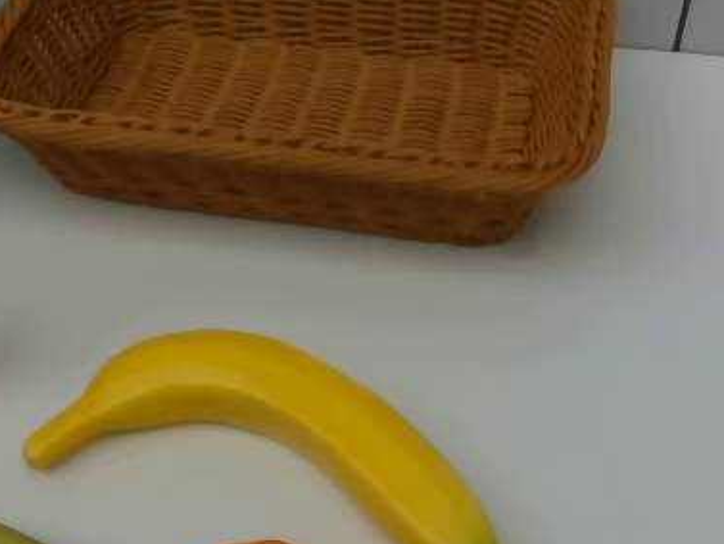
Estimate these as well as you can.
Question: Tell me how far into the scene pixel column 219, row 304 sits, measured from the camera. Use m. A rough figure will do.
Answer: 0.53 m.

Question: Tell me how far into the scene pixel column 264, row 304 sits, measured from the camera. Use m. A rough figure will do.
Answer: 0.53 m.

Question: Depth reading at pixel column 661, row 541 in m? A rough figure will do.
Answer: 0.44 m.

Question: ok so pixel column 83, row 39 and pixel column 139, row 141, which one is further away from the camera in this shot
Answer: Pixel column 83, row 39.

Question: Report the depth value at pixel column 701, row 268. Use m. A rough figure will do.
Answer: 0.55 m.

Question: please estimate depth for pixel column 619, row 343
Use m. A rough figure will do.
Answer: 0.51 m.

